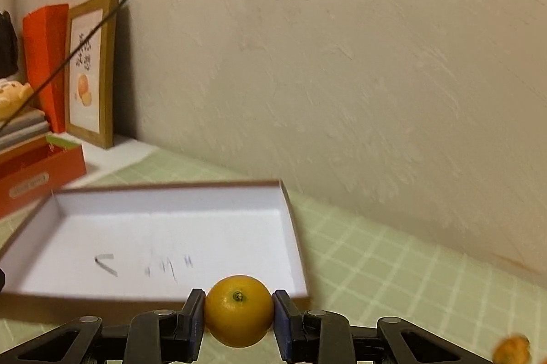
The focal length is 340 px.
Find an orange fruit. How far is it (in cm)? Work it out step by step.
Location: (238, 307)
Opposite edges: (238, 275), (238, 347)
Apparent span = 347 - 275 = 72 px
Real span ≈ 2.8 cm
Depth = focal length * real span / apparent span = 340 * 2.8 / 72 = 13.2 cm
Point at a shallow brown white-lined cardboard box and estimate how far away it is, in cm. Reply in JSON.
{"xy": [114, 254], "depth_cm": 38.9}
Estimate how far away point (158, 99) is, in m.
0.662
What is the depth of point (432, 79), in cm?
32.8
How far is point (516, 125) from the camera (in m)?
0.277
